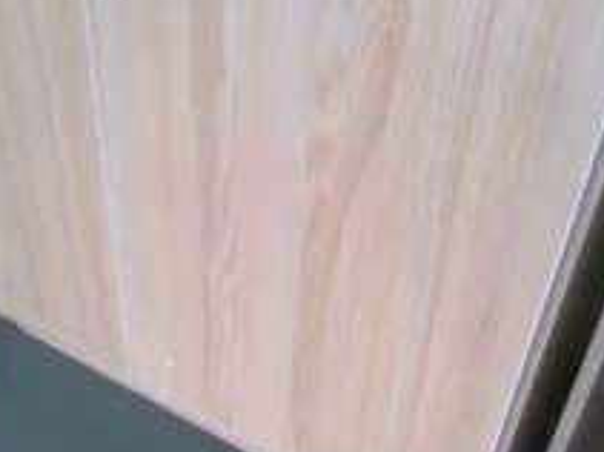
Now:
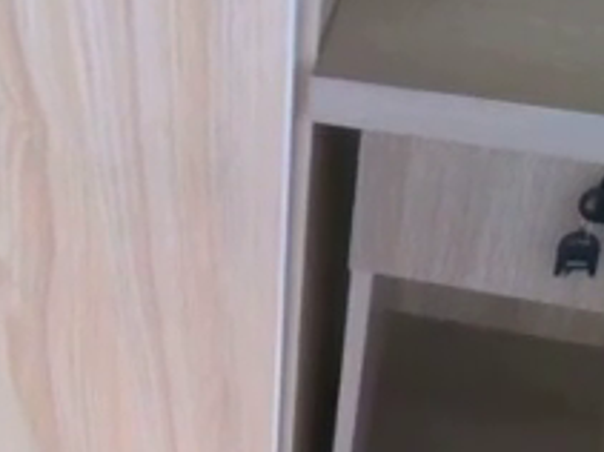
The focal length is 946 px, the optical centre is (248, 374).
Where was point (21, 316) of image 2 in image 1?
[330, 193]
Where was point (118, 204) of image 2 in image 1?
[450, 101]
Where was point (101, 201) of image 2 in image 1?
[435, 96]
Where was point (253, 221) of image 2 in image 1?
[569, 138]
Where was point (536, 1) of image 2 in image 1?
out of view
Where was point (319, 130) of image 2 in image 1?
out of view
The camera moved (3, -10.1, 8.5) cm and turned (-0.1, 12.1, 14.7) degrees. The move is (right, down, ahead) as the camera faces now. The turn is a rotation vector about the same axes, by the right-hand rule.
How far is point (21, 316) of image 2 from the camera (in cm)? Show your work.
Match in image 1: (330, 193)
Lens distortion: small
Corrected for the turn = (330, 193) rotated by (0.1, -12.1, -14.7) degrees = (82, 200)
Parallax in y = 200 - 316 = -116 px
Pixels from centre = 200 - 374 = -174 px
Depth = (focal length * move down - pixels from centre * move ahead) / parallax = (946 * (-10.1) - (-174) * 8.5) / (-116) = (-9554.6 - (-1479)) / (-116) = -8075.6 / (-116) = 69.6 cm
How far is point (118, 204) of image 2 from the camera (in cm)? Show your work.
Match in image 1: (450, 101)
Lens distortion: small
Corrected for the turn = (450, 101) rotated by (0.1, -12.1, -14.7) degrees = (175, 87)
Parallax in y = 87 - 204 = -117 px
Pixels from centre = 87 - 374 = -287 px
Depth = (focal length * move down - pixels from centre * move ahead) / parallax = (946 * (-10.1) - (-287) * 8.5) / (-117) = (-9554.6 - (-2439.5)) / (-117) = -7115.1 / (-117) = 60.8 cm
